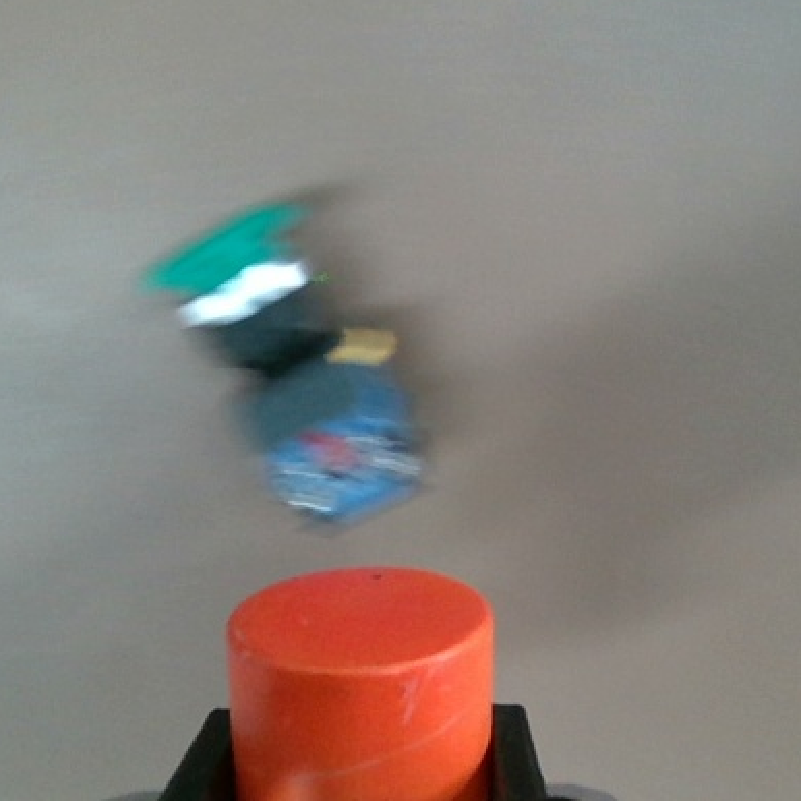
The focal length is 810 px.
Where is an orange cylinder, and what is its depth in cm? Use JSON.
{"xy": [359, 665], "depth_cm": 11.6}
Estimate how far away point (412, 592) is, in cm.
14.1
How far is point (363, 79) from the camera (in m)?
0.197
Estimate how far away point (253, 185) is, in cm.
20.6
